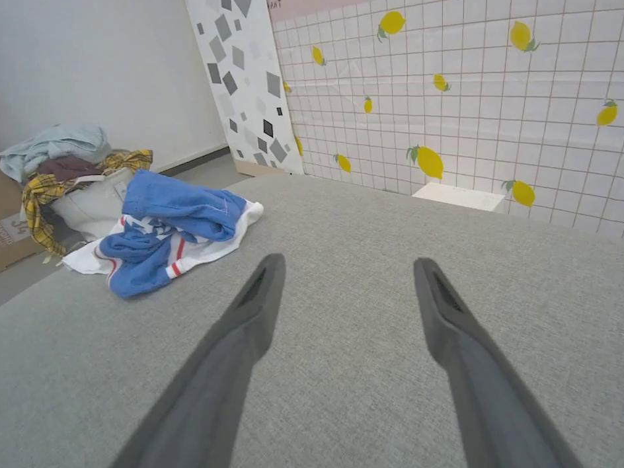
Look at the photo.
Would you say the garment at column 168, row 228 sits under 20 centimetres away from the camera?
No

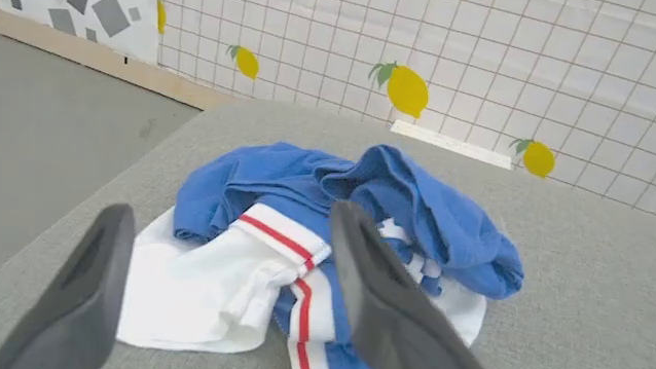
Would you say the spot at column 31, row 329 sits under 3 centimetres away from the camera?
No

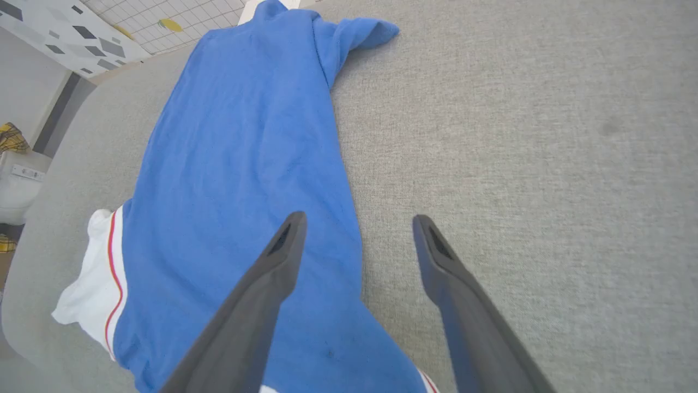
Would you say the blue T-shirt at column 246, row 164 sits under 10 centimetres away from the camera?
No

